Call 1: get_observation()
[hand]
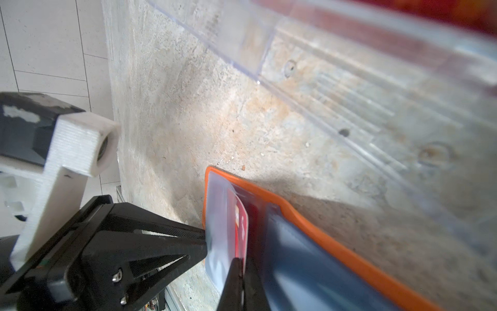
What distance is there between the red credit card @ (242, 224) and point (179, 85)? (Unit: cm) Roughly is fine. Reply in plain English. Roughly 14 centimeters.
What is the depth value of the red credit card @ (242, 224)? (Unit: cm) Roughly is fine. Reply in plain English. Looks like 11 centimeters.
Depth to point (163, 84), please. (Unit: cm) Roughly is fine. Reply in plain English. I'd say 20 centimeters.
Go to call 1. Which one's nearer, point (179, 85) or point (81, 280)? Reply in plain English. Point (81, 280) is the nearer one.
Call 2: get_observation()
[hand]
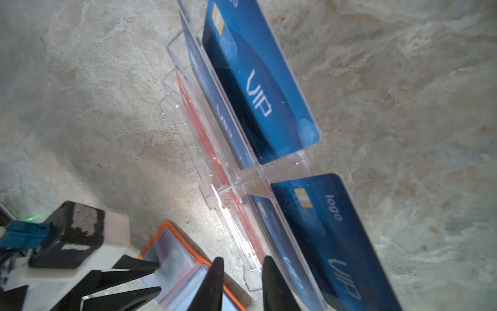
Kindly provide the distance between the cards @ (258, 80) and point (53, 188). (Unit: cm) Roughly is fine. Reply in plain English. Looks like 36 centimeters.
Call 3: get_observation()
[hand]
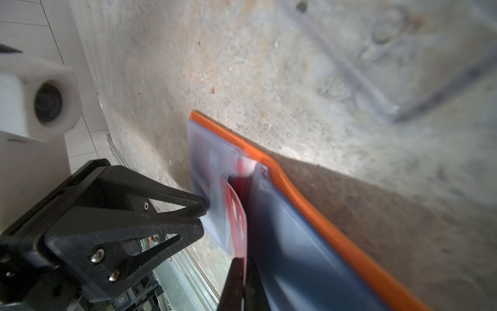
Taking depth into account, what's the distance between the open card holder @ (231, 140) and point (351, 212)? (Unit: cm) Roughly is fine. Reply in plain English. About 7 centimeters apart.
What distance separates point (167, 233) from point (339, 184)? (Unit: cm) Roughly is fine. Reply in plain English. Just about 10 centimeters.
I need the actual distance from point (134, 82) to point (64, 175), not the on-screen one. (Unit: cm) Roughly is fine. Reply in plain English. Approximately 12 centimeters.
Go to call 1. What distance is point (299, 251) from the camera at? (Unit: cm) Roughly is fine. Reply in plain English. Its depth is about 9 centimeters.
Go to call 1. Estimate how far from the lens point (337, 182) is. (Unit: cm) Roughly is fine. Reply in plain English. 8 centimeters.
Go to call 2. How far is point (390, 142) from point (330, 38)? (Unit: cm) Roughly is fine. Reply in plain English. The distance is about 10 centimeters.
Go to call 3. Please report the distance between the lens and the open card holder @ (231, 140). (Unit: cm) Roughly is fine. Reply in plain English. It's 10 centimeters away.
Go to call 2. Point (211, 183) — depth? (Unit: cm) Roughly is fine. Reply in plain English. Maybe 19 centimeters.
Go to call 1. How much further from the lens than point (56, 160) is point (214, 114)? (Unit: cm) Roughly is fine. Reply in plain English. About 4 centimeters.
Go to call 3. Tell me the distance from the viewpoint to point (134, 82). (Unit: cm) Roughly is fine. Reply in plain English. 20 centimeters or so.
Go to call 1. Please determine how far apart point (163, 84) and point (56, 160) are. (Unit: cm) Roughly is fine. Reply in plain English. Estimated: 13 centimeters.
